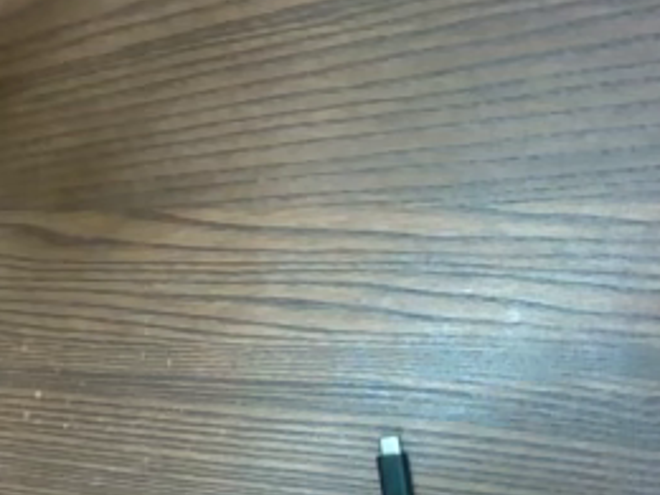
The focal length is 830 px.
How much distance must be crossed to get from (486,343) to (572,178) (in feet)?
0.235

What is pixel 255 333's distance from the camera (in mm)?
345

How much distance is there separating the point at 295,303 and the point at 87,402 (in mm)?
103

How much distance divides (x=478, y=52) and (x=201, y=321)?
0.522 feet

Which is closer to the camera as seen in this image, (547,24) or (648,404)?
(648,404)

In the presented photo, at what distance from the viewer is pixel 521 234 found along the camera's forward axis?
0.335 metres

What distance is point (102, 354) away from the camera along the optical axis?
0.355 meters

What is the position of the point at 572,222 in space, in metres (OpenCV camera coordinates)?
(0.091, -0.009, 0.332)

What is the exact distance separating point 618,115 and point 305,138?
0.122 metres

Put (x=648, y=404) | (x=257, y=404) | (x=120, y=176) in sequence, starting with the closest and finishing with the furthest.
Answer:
1. (x=648, y=404)
2. (x=257, y=404)
3. (x=120, y=176)

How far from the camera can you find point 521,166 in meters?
0.340

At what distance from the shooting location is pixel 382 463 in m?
0.321

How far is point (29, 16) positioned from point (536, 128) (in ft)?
0.800

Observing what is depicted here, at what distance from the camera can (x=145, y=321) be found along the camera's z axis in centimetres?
35.5

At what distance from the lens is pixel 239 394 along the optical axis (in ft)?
1.118

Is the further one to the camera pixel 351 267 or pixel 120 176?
pixel 120 176

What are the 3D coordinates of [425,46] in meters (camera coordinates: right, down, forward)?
(0.038, -0.083, 0.357)

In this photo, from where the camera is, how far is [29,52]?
39.3 cm

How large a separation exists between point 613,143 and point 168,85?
18.8 cm

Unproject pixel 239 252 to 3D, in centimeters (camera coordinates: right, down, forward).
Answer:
(-3.9, 0.2, 35.3)

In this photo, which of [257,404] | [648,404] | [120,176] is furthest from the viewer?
[120,176]

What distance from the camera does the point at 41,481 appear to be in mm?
348

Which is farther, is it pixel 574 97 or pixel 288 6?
pixel 288 6
